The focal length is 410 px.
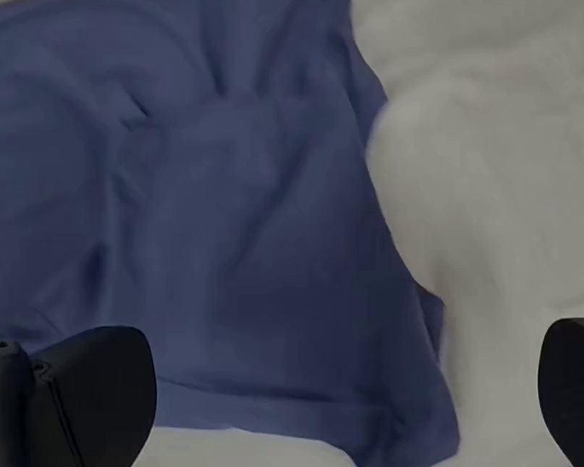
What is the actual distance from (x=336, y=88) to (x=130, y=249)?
17.5 centimetres

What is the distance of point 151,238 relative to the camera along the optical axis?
23.0cm

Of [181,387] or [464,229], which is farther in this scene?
[464,229]

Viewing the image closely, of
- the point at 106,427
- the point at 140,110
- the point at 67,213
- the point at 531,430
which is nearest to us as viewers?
the point at 106,427

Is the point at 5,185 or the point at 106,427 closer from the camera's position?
the point at 106,427

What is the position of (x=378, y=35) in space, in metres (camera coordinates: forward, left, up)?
(0.314, -0.071, 0.166)

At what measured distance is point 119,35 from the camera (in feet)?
1.10

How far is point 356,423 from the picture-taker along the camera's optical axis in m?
0.20

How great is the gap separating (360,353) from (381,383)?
20mm

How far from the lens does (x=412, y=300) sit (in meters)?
0.21

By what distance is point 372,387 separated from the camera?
208 mm

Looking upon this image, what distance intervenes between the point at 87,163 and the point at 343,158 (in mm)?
183

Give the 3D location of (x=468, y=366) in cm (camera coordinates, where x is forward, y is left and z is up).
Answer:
(21.4, -9.5, -8.0)

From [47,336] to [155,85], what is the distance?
0.659 ft

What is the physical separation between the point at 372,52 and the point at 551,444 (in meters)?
0.31

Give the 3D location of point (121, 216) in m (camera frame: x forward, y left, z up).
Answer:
(0.237, 0.102, 0.006)

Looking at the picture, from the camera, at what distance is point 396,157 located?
0.884ft

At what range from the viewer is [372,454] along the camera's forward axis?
197 millimetres

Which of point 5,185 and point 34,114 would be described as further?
point 34,114

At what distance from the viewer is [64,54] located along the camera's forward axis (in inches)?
13.03

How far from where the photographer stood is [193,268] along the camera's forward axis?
22.4cm

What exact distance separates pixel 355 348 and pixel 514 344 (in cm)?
9.4

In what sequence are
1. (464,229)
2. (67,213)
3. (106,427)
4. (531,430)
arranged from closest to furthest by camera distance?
(106,427) → (531,430) → (464,229) → (67,213)
